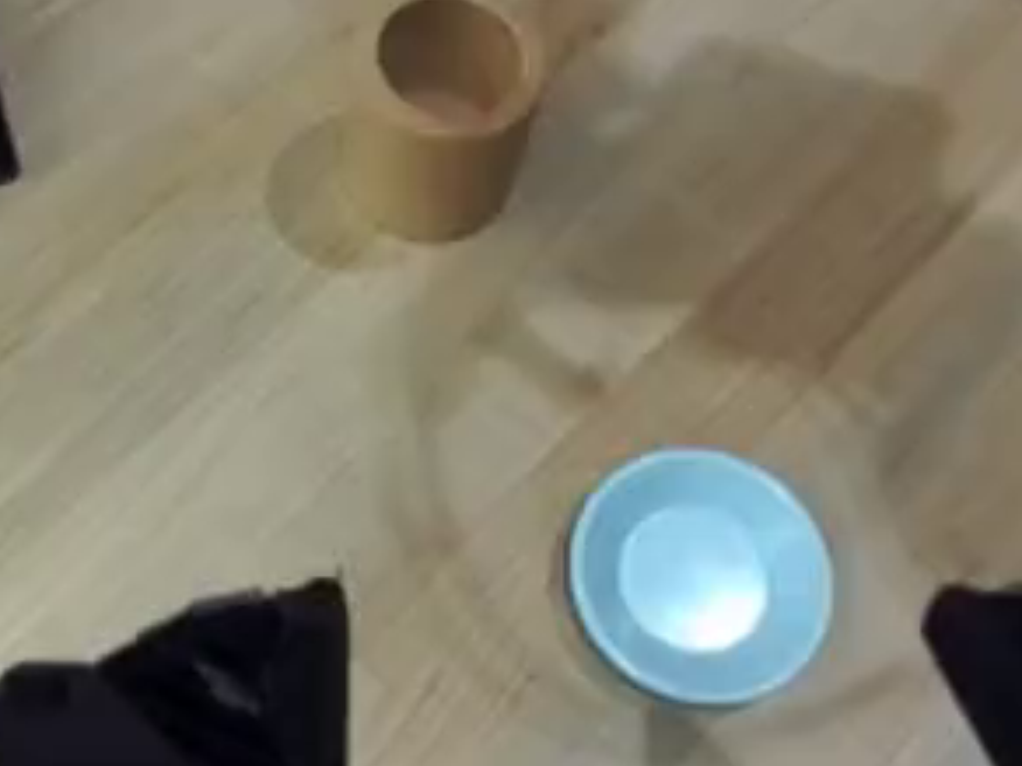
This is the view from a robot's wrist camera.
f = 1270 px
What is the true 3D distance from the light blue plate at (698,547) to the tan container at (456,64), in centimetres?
17.0 cm

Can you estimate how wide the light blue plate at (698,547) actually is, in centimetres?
7.8 cm

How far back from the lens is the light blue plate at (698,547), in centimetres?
38.9 cm

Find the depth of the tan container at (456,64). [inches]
16.0 in

